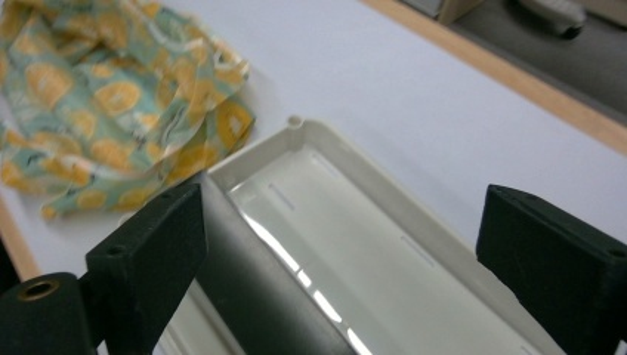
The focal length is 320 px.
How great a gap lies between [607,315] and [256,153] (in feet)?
0.849

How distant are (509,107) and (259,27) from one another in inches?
13.18

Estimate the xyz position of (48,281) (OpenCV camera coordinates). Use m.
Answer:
(-0.049, 0.019, 0.059)

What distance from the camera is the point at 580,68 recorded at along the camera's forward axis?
1.329 metres

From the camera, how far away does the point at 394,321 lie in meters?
0.244

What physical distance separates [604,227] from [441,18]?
4.482ft

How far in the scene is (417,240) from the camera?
10.92 inches

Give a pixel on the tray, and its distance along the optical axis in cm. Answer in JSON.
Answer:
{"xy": [296, 126], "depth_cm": 30.0}

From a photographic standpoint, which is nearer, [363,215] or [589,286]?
[589,286]

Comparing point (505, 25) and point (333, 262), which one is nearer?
point (333, 262)

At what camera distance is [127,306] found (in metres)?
0.062

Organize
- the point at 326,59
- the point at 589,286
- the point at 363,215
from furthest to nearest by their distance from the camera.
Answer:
the point at 326,59 → the point at 363,215 → the point at 589,286

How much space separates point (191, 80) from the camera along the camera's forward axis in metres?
0.272

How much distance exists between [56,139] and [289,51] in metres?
0.270

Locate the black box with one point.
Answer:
[252, 289]

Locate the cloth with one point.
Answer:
(111, 104)

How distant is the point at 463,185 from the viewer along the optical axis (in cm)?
31.6

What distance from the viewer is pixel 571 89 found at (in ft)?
4.115

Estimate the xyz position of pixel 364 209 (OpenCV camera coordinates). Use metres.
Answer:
(0.047, 0.029, 0.294)

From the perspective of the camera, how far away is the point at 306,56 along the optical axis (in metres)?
0.410
